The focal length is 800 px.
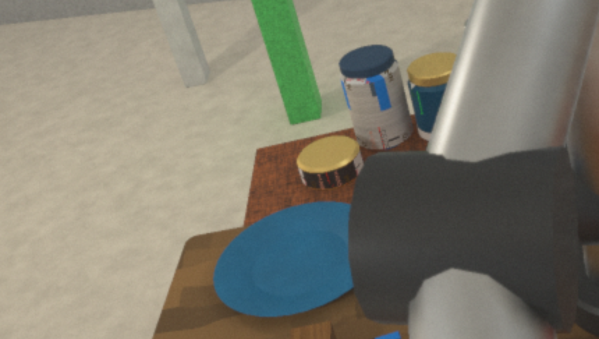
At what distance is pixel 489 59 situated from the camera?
0.420 meters

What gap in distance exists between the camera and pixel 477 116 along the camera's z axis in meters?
0.411

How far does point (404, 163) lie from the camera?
1.374 feet

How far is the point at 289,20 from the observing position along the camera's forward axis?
7.894 ft

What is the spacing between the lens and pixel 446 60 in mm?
1028

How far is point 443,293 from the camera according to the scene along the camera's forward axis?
0.384 metres
